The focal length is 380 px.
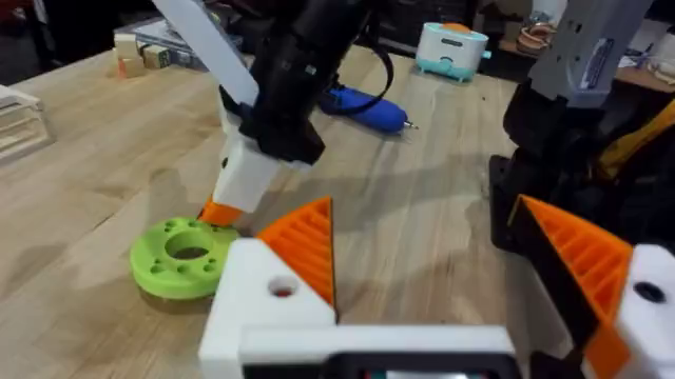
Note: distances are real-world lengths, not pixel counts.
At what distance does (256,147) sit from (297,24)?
8.9 centimetres

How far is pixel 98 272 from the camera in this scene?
0.33m

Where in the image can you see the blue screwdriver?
(362,99)

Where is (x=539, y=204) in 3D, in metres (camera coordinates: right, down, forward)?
(0.096, 0.005, 0.180)

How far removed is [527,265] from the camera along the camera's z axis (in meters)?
0.41

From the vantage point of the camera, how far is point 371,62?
2.764 ft

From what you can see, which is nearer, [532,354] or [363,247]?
[532,354]

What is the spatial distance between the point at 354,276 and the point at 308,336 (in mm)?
266

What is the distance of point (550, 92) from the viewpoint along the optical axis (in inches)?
15.33

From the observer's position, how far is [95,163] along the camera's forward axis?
0.45 m

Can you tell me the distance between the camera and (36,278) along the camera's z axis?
31.6 cm

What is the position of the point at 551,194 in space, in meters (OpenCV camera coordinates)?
(0.244, 0.001, 0.433)

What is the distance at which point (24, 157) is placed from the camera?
0.44 metres

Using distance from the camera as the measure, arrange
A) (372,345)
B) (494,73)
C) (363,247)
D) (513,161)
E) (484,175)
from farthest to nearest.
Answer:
(494,73) → (484,175) → (513,161) → (363,247) → (372,345)

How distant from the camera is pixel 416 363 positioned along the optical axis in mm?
94

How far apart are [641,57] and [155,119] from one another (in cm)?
169.8

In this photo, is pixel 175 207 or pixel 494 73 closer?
pixel 175 207

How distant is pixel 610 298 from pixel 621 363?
0.03 m
